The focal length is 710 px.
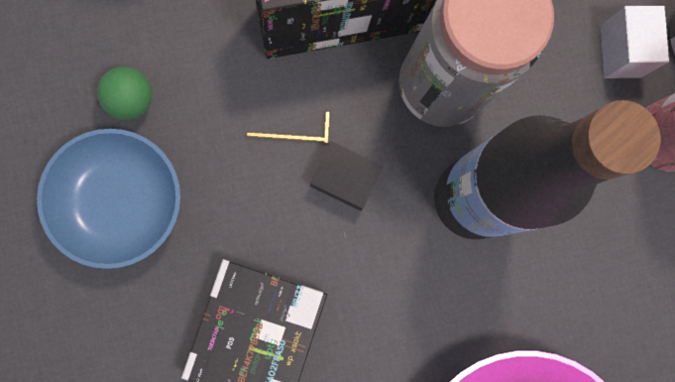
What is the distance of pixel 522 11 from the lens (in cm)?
38.3

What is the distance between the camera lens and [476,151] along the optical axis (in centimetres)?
42.2

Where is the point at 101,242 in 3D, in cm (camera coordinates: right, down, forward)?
(-16.2, 3.5, 48.8)

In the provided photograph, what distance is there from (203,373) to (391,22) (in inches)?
10.55

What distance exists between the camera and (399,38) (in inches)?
20.72

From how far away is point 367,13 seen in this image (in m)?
0.464

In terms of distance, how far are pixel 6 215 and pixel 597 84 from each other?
43.6 centimetres

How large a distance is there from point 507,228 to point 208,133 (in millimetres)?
223

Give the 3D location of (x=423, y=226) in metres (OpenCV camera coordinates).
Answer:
(0.062, 0.026, 0.511)

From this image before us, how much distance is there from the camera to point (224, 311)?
1.538 feet

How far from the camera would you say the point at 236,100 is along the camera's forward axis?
0.512m

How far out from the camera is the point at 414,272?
50.7cm

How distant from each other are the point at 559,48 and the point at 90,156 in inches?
13.75

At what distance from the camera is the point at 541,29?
1.255 feet

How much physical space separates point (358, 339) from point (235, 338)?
8.8 centimetres

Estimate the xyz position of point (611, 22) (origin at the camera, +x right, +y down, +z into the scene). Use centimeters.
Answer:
(19.9, -12.3, 52.0)

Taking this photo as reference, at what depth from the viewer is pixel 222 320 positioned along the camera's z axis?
0.468 m
